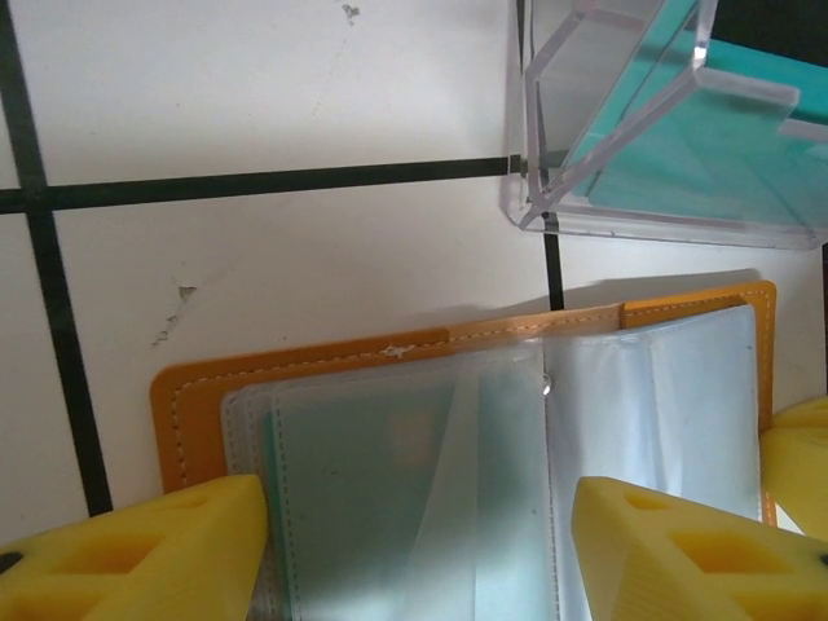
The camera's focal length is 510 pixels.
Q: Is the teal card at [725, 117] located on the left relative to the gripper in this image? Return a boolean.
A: false
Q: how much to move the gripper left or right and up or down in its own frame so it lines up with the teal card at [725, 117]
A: It's 5.1 cm right and 6.4 cm up in the gripper's frame.
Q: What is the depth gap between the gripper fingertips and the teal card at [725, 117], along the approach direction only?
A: That'd be 2.1 cm.
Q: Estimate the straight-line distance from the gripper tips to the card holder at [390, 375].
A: Estimated at 2.4 cm.
